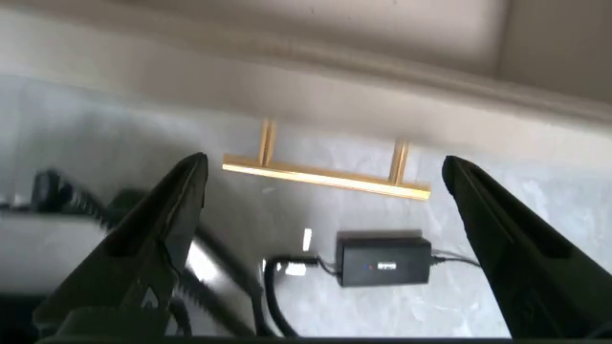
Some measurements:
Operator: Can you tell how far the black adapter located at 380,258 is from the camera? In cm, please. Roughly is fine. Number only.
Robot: 67
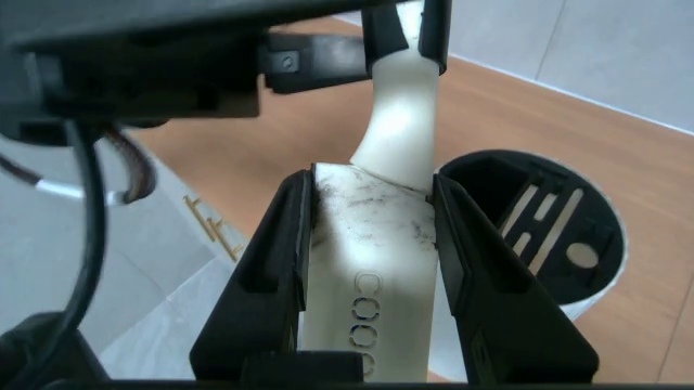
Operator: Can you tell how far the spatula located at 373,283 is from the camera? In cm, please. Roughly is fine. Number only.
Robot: 12
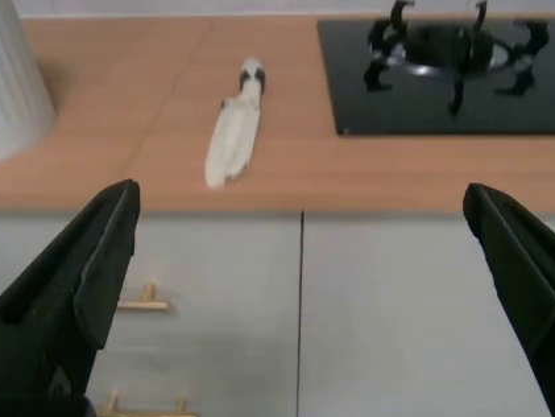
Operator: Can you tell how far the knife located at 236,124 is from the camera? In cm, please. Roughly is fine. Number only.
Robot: 40
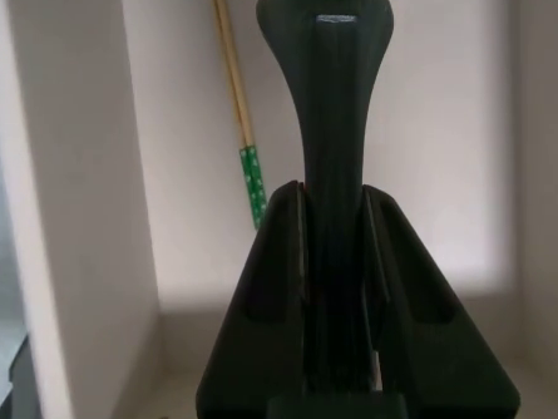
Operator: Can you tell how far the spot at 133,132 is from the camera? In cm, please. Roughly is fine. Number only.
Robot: 37
